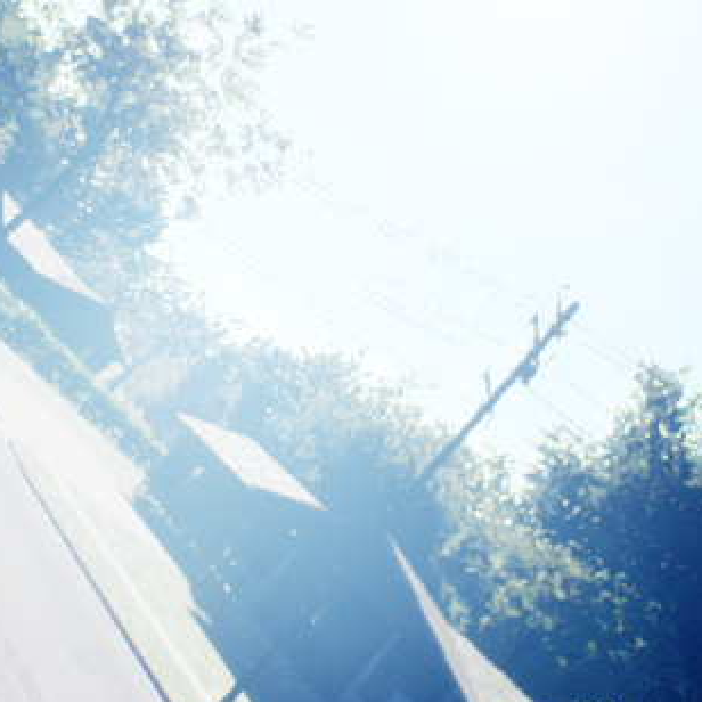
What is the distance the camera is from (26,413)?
2800cm

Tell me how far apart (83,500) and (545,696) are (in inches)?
2441

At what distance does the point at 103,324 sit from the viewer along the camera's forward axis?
58.4 m

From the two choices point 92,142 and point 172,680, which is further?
point 92,142

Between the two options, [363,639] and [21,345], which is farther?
[21,345]

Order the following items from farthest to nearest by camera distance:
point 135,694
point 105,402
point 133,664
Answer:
point 105,402 > point 133,664 > point 135,694

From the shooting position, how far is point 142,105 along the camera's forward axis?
38620 mm

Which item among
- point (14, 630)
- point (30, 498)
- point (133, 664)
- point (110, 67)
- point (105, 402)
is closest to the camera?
point (14, 630)

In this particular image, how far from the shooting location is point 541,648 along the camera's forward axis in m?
67.0

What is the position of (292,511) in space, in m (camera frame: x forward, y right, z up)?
(30.55, -2.55, -6.29)

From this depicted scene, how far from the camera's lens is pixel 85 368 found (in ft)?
165

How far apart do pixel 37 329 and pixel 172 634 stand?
31.7 metres

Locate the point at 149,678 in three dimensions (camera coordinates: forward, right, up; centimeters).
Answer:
(1516, -412, -639)

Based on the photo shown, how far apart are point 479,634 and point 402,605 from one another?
49.8m

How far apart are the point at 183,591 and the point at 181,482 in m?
12.1

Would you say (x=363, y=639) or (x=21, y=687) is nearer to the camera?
(x=21, y=687)

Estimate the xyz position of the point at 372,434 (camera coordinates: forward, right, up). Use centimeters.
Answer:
(6518, 146, -677)

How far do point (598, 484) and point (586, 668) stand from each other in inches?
1160

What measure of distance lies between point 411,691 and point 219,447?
1490cm

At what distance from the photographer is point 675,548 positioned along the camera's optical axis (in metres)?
48.9

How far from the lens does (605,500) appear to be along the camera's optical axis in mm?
52455

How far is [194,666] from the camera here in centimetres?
1952

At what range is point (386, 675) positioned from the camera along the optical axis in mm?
31112
